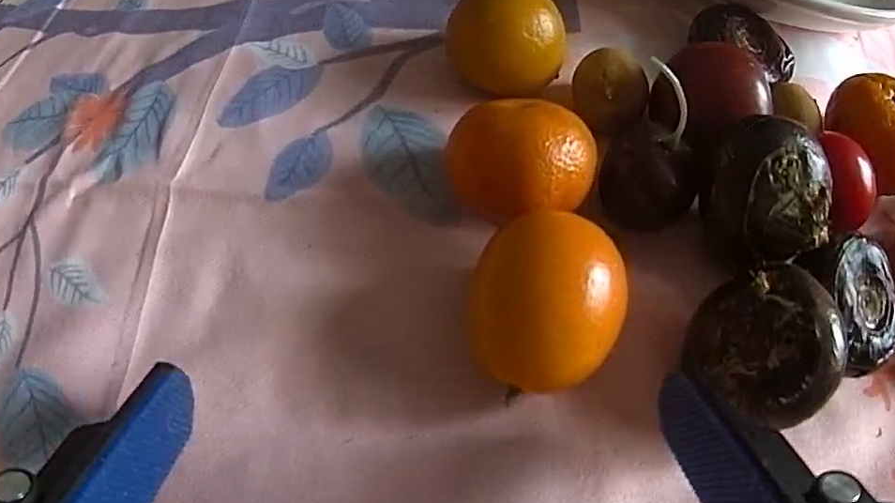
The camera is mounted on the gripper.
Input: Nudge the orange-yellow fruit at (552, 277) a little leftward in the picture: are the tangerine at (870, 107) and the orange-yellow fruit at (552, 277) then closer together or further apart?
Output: further apart
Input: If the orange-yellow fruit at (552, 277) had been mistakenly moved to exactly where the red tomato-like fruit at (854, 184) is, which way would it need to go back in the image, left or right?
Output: left
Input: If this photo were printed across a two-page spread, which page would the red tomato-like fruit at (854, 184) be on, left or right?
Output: right
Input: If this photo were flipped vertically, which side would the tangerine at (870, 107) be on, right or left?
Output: right
